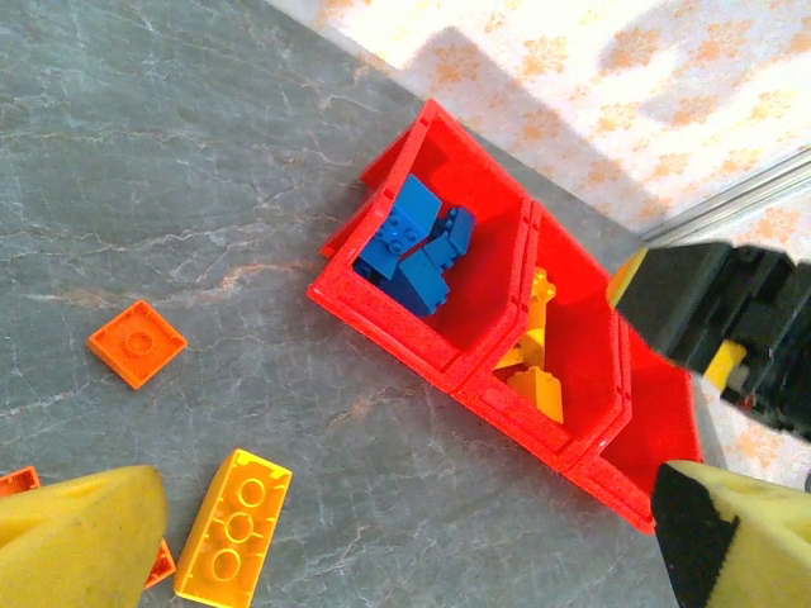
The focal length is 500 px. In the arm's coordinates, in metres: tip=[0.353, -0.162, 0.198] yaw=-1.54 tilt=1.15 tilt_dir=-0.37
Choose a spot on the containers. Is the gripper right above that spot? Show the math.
Containers: pixel (374, 327)
Where the gripper would land: (132, 555)
Error right in the picture ≈ 0.099 m
Error up in the picture ≈ 0.131 m
Picture right, in the arm's axes = (cos(yaw), sin(yaw)) = (cos(-1.54), sin(-1.54)) = (0.031, -1.000)
Picture up, in the arm's axes = (-sin(yaw), cos(yaw)) = (1.000, 0.031)
Move = error right × picture right + error up × picture up = 0.099 × (0.031, -1.000) + 0.131 × (1.000, 0.031) = (0.134, -0.095) m
Target = tip + move = (0.353, -0.162) + (0.134, -0.095) = (0.487, -0.257) m
Distance to move = √(0.134² + (-0.095)²) = 0.164 m
Lined up (within 0.02 m)? 0.164 ≥ 0.02, so no
